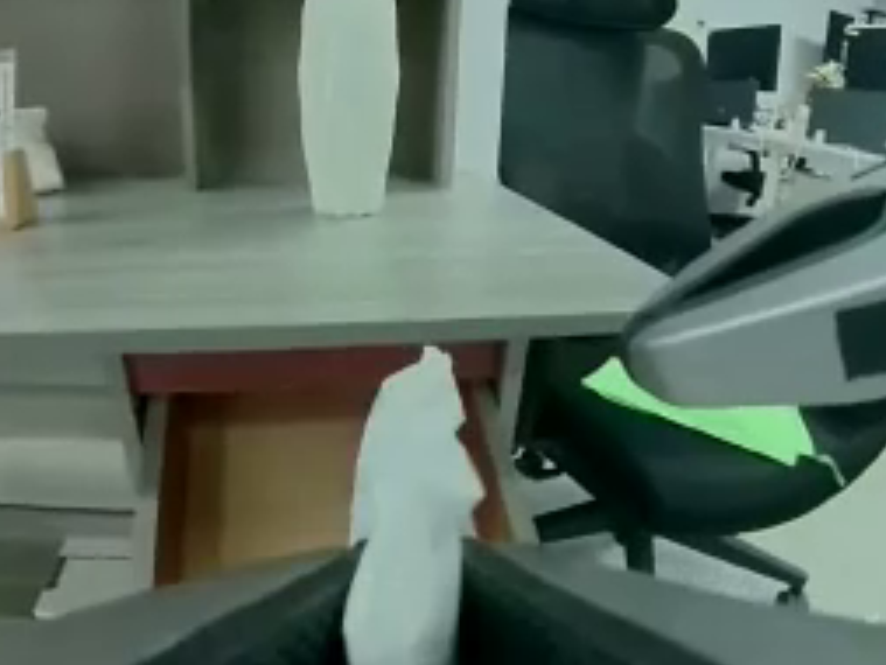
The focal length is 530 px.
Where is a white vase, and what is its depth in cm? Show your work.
Pixel: (351, 64)
Edge pixels: (299, 71), (397, 71)
Apparent size = 397 - 299 = 98 px
Real size: about 7.1 cm
Distance = focal length * real size / apparent size = 530 * 7.1 / 98 = 38.4 cm
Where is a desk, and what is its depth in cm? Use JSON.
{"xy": [92, 302], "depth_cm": 22.4}
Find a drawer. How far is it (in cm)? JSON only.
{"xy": [281, 477], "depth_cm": 30.5}
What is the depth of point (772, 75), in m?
2.31
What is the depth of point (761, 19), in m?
3.15
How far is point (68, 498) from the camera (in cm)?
57.9
